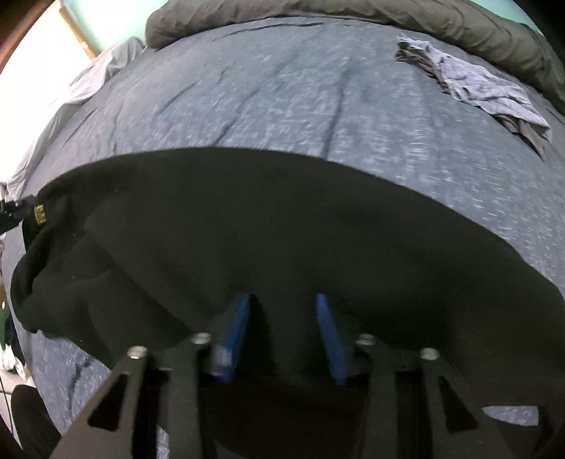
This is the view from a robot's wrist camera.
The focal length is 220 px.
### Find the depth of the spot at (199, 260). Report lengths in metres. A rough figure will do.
The spot at (199, 260) is at a depth of 0.13 metres.

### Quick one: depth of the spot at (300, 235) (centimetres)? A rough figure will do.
Seen from the camera, the spot at (300, 235) lies at a depth of 13 centimetres.

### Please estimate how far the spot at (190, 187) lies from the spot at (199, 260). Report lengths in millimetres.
Straight-line distance, the spot at (190, 187) to the spot at (199, 260): 68 millimetres.

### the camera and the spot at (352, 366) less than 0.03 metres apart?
No

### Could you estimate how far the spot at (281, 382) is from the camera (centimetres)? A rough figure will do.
From the viewpoint of this photo, the spot at (281, 382) is 9 centimetres away.

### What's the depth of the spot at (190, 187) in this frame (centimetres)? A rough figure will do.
The spot at (190, 187) has a depth from the camera of 16 centimetres.

